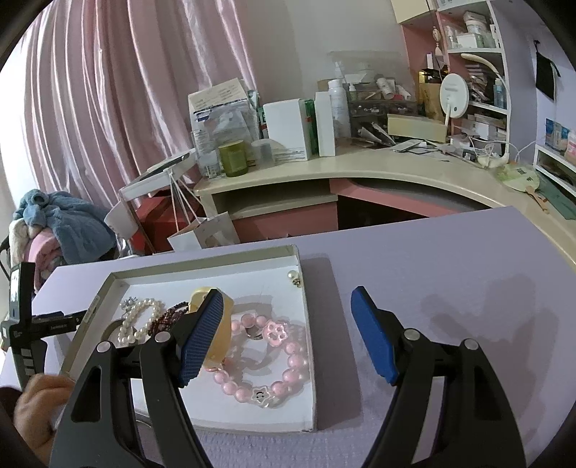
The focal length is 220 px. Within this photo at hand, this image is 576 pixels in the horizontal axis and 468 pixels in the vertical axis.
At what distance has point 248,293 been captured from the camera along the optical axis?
0.767 ft

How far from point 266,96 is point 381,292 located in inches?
34.60

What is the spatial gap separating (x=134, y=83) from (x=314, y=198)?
0.976 m

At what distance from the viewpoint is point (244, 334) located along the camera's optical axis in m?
0.191

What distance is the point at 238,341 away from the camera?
0.186 metres

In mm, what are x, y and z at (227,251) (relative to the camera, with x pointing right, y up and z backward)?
(-86, -24, -311)

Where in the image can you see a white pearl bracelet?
(139,320)

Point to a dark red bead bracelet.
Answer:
(169, 317)

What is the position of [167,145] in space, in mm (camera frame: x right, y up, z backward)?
(-532, 395, -827)

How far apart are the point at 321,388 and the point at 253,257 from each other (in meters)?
0.162

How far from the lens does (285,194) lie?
0.660m

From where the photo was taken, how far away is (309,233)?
0.693 metres

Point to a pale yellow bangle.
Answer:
[220, 338]

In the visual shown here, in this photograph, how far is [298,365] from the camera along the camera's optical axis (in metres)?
0.151

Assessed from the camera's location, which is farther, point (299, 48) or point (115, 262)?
point (299, 48)

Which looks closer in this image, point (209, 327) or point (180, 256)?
point (209, 327)

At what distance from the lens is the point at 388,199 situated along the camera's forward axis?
512mm

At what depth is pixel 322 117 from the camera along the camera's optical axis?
0.573 m

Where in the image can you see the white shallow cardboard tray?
(303,315)

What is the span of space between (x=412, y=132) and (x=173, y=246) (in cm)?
85.4

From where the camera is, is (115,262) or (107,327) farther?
(115,262)

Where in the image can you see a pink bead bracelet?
(288, 374)
